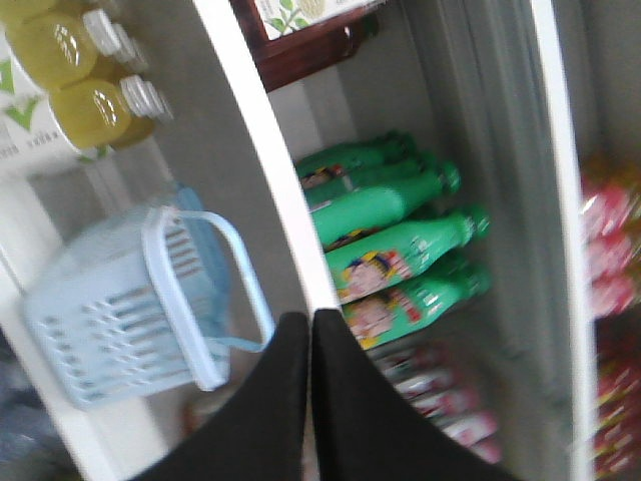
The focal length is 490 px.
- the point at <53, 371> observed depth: 48.1 cm
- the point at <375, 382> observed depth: 8.7 cm
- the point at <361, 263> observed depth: 55.1 cm
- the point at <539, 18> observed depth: 44.7 cm
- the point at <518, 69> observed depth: 50.9 cm
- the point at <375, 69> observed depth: 75.7 cm
